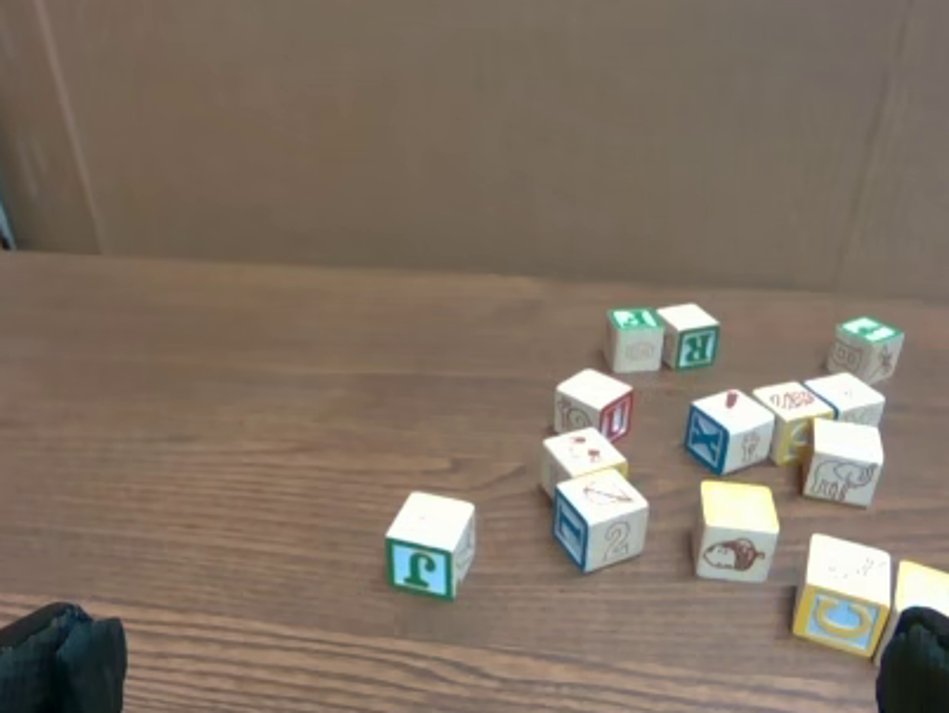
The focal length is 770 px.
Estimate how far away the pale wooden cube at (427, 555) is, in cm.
31.8
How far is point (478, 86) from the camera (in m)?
0.577
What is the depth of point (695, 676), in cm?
29.0
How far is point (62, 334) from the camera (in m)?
0.545
